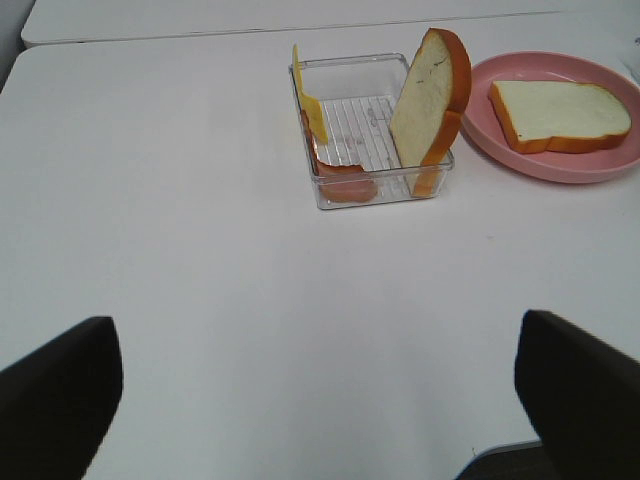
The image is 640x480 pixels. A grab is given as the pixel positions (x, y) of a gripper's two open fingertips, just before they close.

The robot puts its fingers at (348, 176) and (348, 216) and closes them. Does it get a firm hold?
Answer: Yes

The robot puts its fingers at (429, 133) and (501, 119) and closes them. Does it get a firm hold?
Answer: No

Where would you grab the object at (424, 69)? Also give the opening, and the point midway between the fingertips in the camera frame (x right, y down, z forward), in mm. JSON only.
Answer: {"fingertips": [[404, 70], [473, 68]], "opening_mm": 63, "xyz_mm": [110, -135, 451]}

